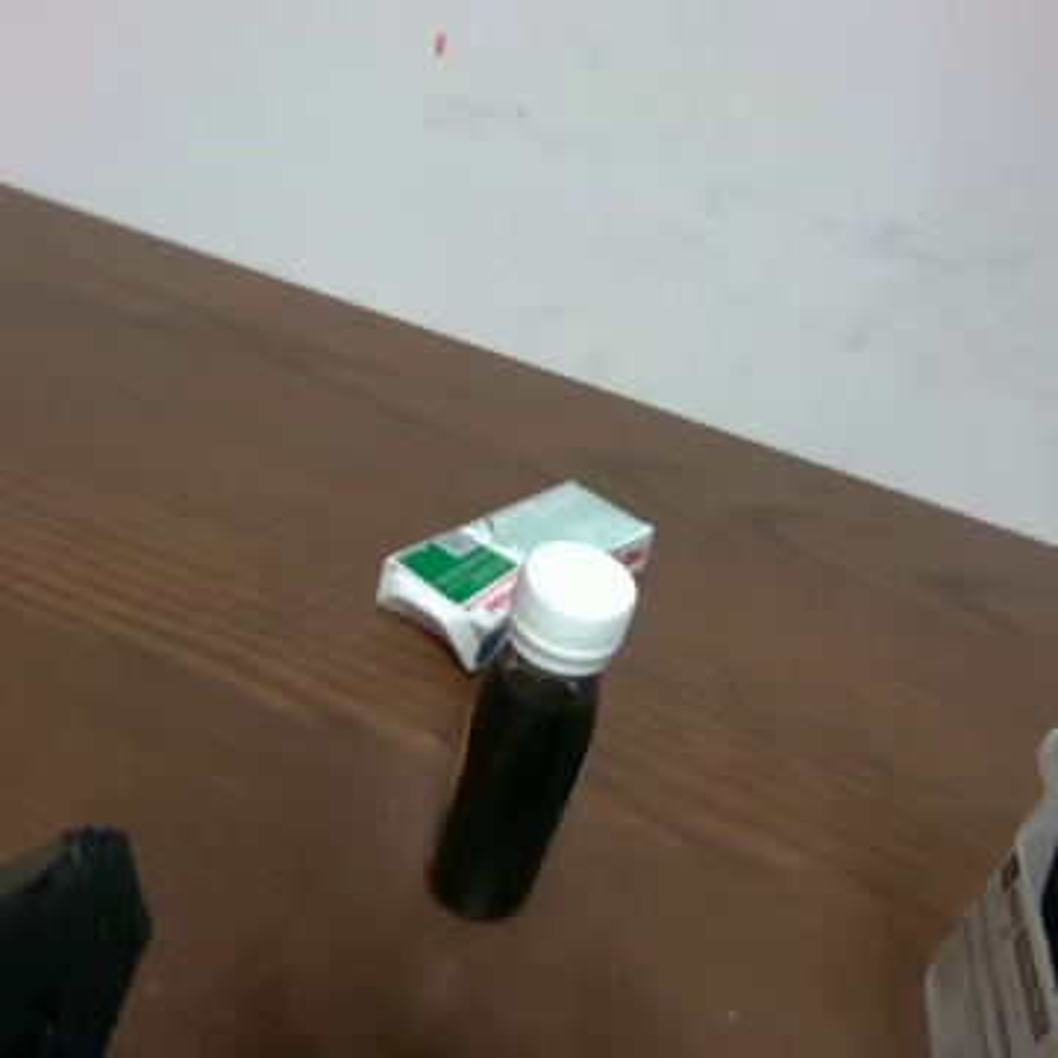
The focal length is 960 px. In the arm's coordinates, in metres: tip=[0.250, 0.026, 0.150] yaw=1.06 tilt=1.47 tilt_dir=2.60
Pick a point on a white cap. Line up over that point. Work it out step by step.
White cap: pixel (574, 603)
Going straight down, the gripper lands: below the image
Error right in the image ≈ 0.018 m
Error up in the image ≈ 0.123 m
Image right, in the arm's axes = (cos(yaw), sin(yaw)) = (cos(1.06), sin(1.06)) = (0.489, 0.872)
Image up, in the arm's axes = (-sin(yaw), cos(yaw)) = (-0.872, 0.489)
Move = error right × image right + error up × image up = 0.018 × (0.489, 0.872) + 0.123 × (-0.872, 0.489) = (-0.098, 0.076) m
New position = tip + move = (0.250, 0.026) + (-0.098, 0.076) = (0.152, 0.102) m
Length of the move = √((-0.098)² + 0.076²) = 0.124 m
Already lined up (within 0.02 m)? 0.124 ≥ 0.02, so no
